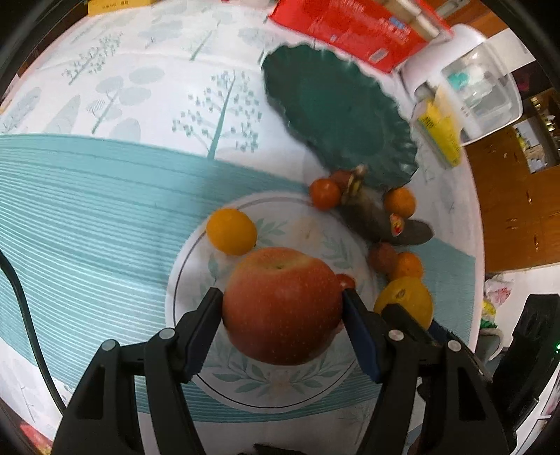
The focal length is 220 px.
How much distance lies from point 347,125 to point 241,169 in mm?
150

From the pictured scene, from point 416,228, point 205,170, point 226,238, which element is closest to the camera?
point 226,238

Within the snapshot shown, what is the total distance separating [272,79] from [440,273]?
36.1 centimetres

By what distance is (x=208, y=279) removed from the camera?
0.153m

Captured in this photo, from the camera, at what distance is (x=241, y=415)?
0.140 metres

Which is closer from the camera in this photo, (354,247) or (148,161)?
(148,161)

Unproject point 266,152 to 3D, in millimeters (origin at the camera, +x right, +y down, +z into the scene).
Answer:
(-11, -78, 188)

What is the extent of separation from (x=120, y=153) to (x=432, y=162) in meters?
0.476

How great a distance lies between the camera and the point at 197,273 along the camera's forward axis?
151mm

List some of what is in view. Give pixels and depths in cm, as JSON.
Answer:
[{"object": "small tangerine", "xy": [231, 231], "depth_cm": 14.0}, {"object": "red apple", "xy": [280, 304], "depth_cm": 8.6}]

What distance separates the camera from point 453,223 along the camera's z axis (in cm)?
32.1

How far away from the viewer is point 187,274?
14.8 centimetres

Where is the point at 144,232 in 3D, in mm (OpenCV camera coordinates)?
(-101, -4, 139)

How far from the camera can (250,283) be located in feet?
0.306

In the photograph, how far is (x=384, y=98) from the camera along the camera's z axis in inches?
10.48

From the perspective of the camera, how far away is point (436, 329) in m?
0.141

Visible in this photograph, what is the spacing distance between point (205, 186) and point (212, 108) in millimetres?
84

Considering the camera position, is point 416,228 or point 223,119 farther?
point 416,228
